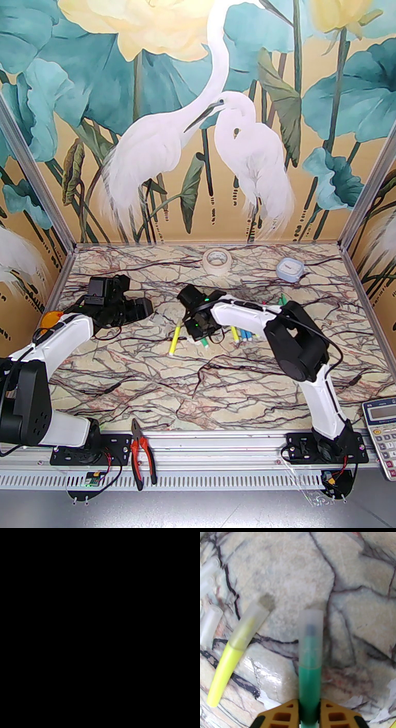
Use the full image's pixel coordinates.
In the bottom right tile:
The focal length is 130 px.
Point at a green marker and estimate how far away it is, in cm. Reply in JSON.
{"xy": [309, 669], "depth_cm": 7.6}
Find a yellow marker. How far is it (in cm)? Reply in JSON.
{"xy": [223, 673], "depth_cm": 8.1}
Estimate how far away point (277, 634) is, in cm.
8.9
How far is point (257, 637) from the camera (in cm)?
9.0
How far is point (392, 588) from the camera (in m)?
0.081
